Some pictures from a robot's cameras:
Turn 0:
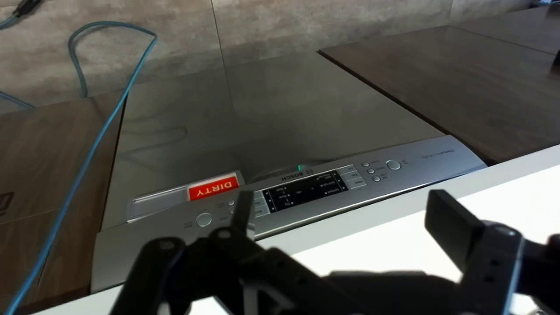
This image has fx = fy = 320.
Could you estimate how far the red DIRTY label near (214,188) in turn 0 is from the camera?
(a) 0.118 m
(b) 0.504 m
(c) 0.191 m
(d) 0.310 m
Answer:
b
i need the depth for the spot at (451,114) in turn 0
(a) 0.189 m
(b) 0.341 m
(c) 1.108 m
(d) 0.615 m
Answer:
d
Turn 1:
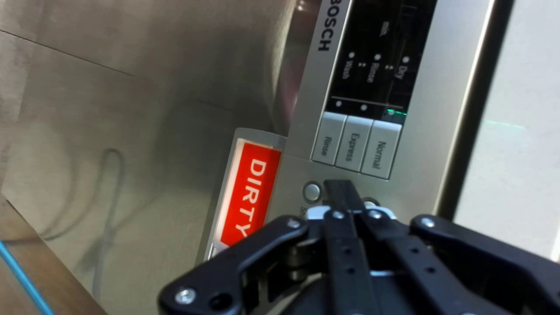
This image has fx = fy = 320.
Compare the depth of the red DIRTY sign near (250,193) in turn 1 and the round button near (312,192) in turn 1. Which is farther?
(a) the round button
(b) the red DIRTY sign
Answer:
b
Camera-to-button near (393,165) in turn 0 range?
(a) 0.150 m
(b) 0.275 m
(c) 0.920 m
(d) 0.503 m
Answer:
d
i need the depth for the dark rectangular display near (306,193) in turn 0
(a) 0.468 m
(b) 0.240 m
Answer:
a
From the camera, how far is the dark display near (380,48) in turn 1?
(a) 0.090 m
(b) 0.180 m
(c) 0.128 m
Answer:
b
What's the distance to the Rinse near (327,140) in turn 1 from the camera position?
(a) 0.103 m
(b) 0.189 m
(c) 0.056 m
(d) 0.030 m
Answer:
b
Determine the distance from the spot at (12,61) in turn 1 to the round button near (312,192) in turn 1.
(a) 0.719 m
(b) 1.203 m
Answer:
a
